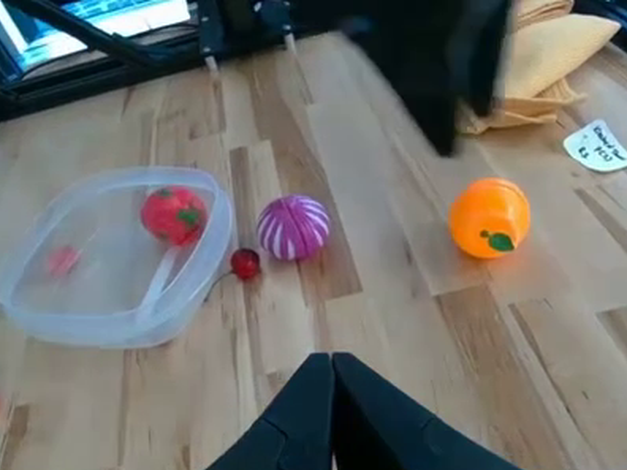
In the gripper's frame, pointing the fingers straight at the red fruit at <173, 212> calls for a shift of 0.104 metres to the left and 0.037 metres down.
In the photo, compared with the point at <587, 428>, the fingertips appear higher.
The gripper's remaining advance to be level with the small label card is 0.349 metres.
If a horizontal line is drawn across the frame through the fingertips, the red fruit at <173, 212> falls above it.
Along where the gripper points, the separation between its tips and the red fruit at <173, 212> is 0.323 metres.
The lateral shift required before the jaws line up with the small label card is 0.245 metres to the right.
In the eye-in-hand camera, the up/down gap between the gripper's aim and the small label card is 0.016 metres up.
